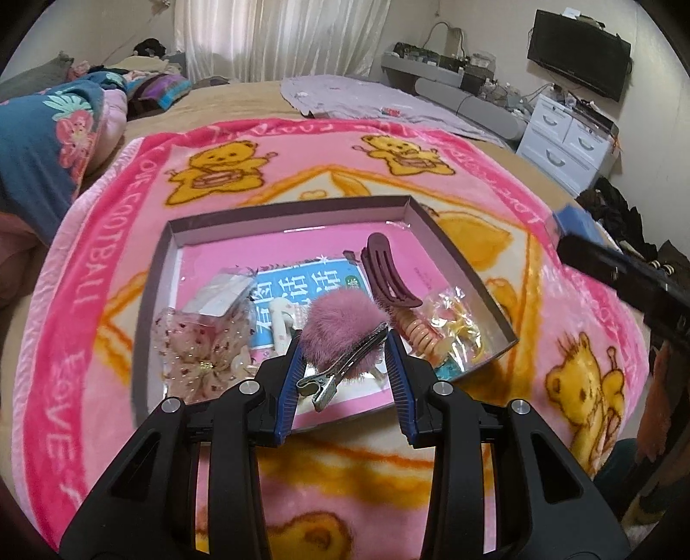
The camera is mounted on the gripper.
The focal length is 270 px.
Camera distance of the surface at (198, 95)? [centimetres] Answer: 92.2 centimetres
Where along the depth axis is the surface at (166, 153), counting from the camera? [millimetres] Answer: 414 millimetres
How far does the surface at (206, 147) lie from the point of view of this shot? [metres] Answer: 0.458 metres
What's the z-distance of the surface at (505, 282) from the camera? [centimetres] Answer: 29.4 centimetres
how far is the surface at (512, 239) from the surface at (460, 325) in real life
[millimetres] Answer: 241 millimetres
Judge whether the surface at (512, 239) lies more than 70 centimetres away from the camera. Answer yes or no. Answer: No
